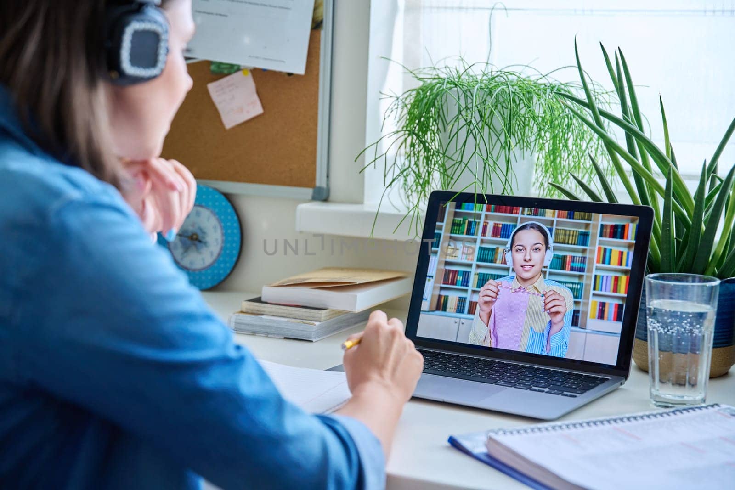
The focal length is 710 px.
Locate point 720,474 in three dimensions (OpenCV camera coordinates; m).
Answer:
(0.31, 0.20, 0.62)

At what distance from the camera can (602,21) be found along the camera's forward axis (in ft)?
4.43

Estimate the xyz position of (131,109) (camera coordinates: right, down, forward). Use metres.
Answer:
(-0.19, -0.11, 0.56)

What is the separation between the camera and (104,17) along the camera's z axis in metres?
0.51

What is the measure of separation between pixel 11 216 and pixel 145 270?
9cm

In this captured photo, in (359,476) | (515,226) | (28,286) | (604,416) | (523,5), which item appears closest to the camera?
(28,286)

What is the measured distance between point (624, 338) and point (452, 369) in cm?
23

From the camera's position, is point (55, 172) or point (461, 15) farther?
point (461, 15)

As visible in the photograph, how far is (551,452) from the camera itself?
66 centimetres

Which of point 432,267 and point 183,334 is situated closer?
point 183,334

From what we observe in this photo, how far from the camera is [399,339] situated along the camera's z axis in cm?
80

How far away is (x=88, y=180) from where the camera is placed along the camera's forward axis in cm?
48

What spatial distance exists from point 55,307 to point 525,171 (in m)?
0.96

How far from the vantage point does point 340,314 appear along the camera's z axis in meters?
1.22

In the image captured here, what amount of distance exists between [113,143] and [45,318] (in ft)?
0.57

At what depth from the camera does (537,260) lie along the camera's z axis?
102 cm

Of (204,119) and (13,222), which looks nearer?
(13,222)

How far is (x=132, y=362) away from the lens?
440 millimetres

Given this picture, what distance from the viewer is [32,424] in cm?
48

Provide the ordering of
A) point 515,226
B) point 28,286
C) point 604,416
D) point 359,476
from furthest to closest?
point 515,226, point 604,416, point 359,476, point 28,286

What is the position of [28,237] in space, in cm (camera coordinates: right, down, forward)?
(-21, 0, 43)

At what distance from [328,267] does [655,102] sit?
708 millimetres

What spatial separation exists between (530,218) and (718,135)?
1.71 feet
